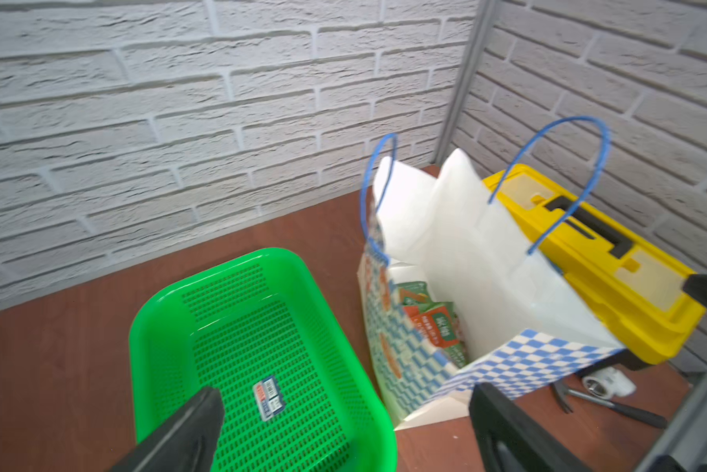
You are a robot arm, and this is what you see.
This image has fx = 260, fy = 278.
**How far is it, along the gripper's heading, from the fingertips to the green basket seen at (x=242, y=323) (mm)? Tell me briefly.**
300 millimeters.

**lateral offset of the green basket seen at (x=242, y=323) from the gripper fingers (mm)? Tell me briefly.**
My estimate is 192 millimeters left.

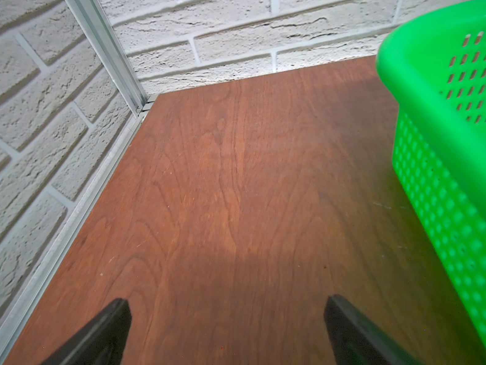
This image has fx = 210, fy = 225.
**How far is it, along the gripper's heading, from the fingertips to the green basket seen at (x=454, y=59) (mm)? Tell me briefly.**
105 millimeters.

**lateral offset of the green basket seen at (x=454, y=59) from the gripper fingers (mm)? Tell me briefly.**
My estimate is 159 millimeters right.

